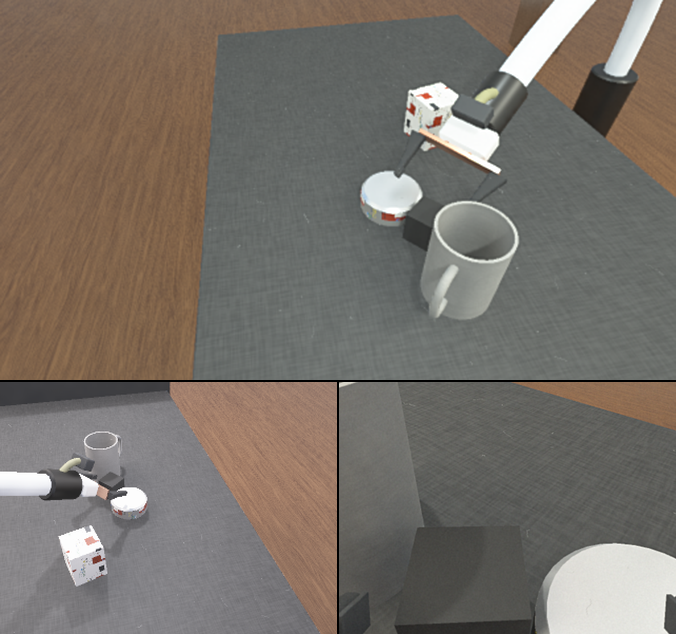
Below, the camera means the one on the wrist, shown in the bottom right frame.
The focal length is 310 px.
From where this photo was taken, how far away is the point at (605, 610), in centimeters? 11.9 centimeters
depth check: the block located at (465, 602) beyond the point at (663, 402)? No
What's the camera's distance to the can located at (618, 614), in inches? 4.6 inches
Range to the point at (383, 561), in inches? 5.6 inches
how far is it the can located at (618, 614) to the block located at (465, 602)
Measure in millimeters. 58 millimeters
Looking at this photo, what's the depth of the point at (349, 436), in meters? 0.103 meters
